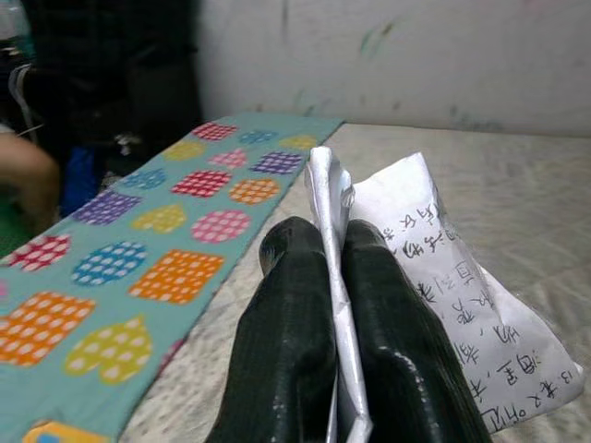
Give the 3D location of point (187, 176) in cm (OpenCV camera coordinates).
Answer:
(-29.4, -11.8, 102.9)

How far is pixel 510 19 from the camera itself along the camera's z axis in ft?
3.481

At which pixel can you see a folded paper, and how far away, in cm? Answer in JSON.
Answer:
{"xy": [433, 278], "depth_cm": 11.0}

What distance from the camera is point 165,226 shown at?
0.834 metres

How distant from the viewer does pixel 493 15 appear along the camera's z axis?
3.508 ft

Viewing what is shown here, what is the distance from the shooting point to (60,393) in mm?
497

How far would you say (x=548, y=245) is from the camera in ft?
2.304

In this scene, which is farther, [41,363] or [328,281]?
[41,363]

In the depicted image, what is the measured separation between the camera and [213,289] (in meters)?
0.654

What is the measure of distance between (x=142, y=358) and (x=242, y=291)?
0.184m

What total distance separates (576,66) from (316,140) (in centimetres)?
76.5

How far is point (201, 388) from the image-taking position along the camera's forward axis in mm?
494

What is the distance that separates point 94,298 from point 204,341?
23.7 centimetres

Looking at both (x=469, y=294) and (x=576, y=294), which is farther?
(x=576, y=294)

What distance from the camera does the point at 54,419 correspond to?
46.5cm

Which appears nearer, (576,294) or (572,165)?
(576,294)

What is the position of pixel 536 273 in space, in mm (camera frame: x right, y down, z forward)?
(413, 92, 640)

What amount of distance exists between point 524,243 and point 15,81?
5.062ft
